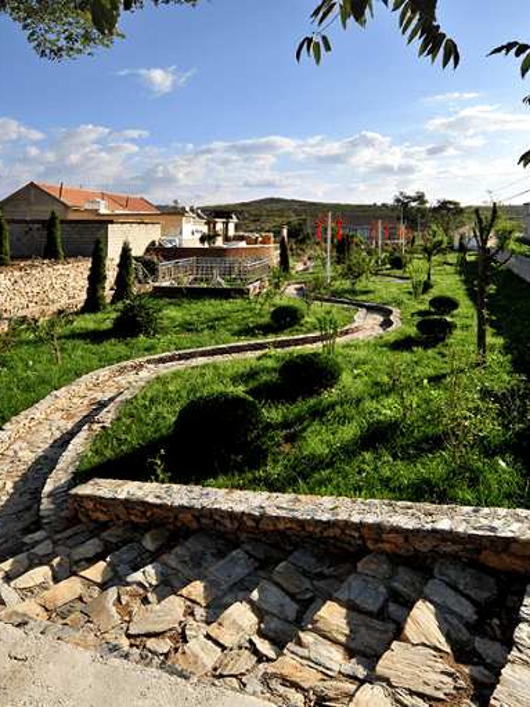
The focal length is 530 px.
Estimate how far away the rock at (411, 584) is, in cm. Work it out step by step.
Edges: (391, 578), (422, 591)
Actual size ≈ 25.9 cm
Size in the image = √((422 − 391)² + (591 − 578)²) = 34 px
Depth = focal length × actual size ÷ size in the image = 530 × 25.9 ÷ 34 = 403.7 cm
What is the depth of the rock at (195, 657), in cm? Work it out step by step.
Edges: (181, 647), (212, 668)
Actual size ≈ 24.9 cm
Size in the image = √((212 − 181)² + (668 − 647)²) = 37 px
Depth = focal length × actual size ÷ size in the image = 530 × 24.9 ÷ 37 = 356.7 cm
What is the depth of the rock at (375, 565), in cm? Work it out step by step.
Edges: (356, 566), (393, 566)
Actual size ≈ 29.4 cm
Size in the image = 393 − 356 = 37 px
Depth = focal length × actual size ÷ size in the image = 530 × 29.4 ÷ 37 = 421.1 cm
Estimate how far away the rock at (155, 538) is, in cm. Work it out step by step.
Edges: (146, 549), (166, 529)
Actual size ≈ 27.5 cm
Size in the image = √((166 − 146)² + (549 − 529)²) = 28 px
Depth = focal length × actual size ÷ size in the image = 530 × 27.5 ÷ 28 = 520.5 cm
